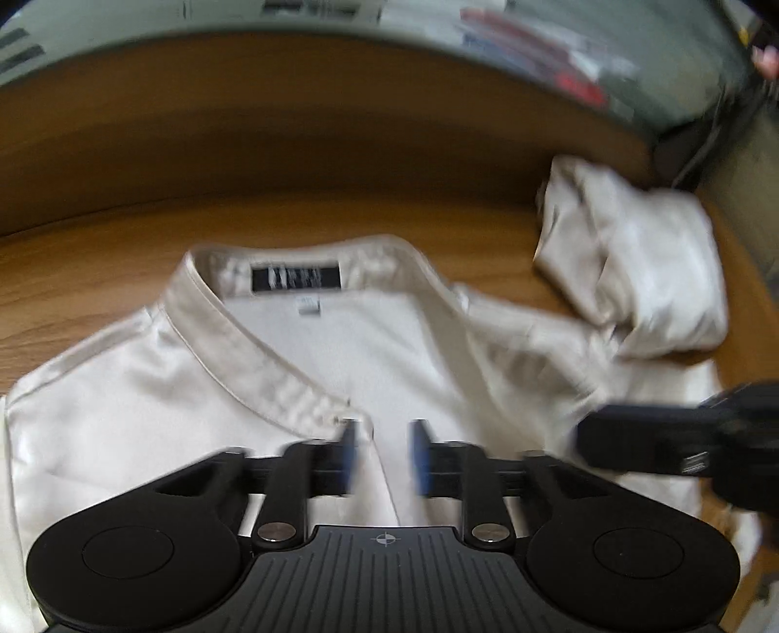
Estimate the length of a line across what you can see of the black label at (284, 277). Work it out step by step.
Actual size ≈ 5.4 cm
Opposite edges: (250, 279), (340, 275)
Apparent size = sqrt((340 - 250)^2 + (279 - 275)^2) = 90 px
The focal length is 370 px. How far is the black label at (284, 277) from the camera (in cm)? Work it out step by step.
Distance from the camera = focal length * actual size / apparent size = 370 * 5.4 / 90 = 22.2 cm
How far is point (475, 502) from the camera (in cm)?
6.9
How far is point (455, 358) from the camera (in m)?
0.207
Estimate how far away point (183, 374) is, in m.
0.162
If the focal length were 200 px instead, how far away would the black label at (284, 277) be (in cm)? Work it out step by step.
Distance from the camera = focal length * actual size / apparent size = 200 * 5.4 / 90 = 12.0 cm
